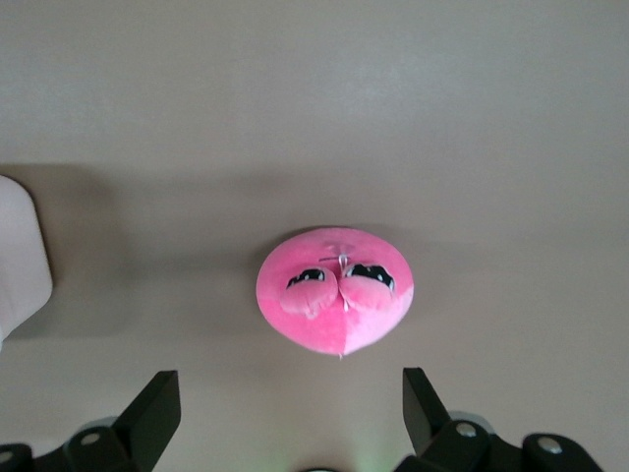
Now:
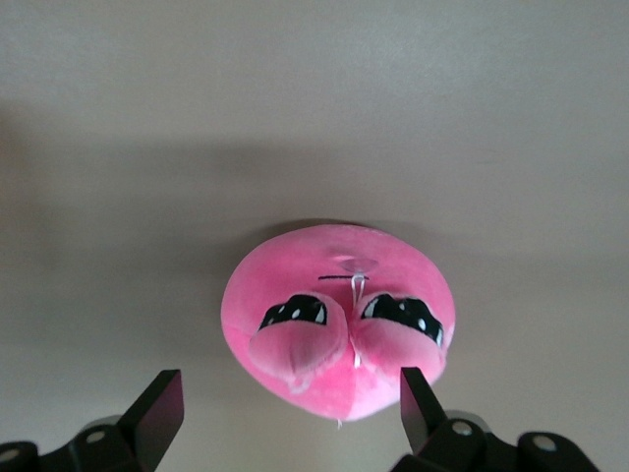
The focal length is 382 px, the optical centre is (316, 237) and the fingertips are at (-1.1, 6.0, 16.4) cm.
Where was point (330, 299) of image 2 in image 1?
[326, 269]
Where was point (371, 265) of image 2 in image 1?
[351, 249]
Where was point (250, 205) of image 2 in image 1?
[268, 219]
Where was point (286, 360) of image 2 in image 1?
[303, 300]
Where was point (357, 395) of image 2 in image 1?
[348, 329]
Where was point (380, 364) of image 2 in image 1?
[357, 300]
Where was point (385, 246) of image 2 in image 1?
[361, 238]
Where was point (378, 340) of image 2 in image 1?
[355, 287]
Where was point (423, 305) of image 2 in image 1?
[381, 268]
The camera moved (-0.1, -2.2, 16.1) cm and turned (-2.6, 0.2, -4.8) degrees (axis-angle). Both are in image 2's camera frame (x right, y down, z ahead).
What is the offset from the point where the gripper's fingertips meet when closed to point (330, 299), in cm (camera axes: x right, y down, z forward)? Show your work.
Same point in image 1: (326, 269)
Lens distortion: small
Without the rotation = (326, 269) rotated by (2.6, -0.2, 4.8) degrees = (323, 252)
Shift in y = 252 - 299 = -47 px
Pixels from centre = 252 - 237 = 15 px
Depth = (focal length · move down - pixels from centre · move ahead) / shift = (382 · (-2.2) - 15 · 16.1) / (-47) = (-840.4 - 241.5) / (-47) = -1081.9 / (-47) = 23.0 cm
Right of the camera = (x - centre x) · depth / focal length = (330 - 316) · 23.0 / 382 = 0.8 cm
Down from the camera = (y - centre y) · depth / focal length = (299 - 237) · 23.0 / 382 = 3.7 cm
From the fingertips = (right, down, depth) - fingertips = (0.8, 3.7, 23.0) - (-1.1, 6.0, 16.4) = (1.9, -2.3, 6.6) cm
Would closing now pinch that exact spot? no
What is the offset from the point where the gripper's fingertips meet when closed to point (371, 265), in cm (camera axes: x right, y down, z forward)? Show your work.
Same point in image 1: (351, 249)
Lens distortion: small
Without the rotation = (351, 249) rotated by (2.6, -0.2, 4.8) degrees = (349, 235)
Shift in y = 235 - 265 = -30 px
Pixels from centre = 235 - 237 = -2 px
Depth = (focal length · move down - pixels from centre · move ahead) / shift = (382 · (-2.2) - (-2) · 16.1) / (-30) = (-840.4 - (-32.2)) / (-30) = -808.2 / (-30) = 26.9 cm
Right of the camera = (x - centre x) · depth / focal length = (371 - 316) · 26.9 / 382 = 3.9 cm
Down from the camera = (y - centre y) · depth / focal length = (265 - 237) · 26.9 / 382 = 2.0 cm
From the fingertips = (right, down, depth) - fingertips = (3.9, 2.0, 26.9) - (-1.1, 6.0, 16.4) = (5.0, -4.0, 10.5) cm
Would closing now pinch that exact spot? no
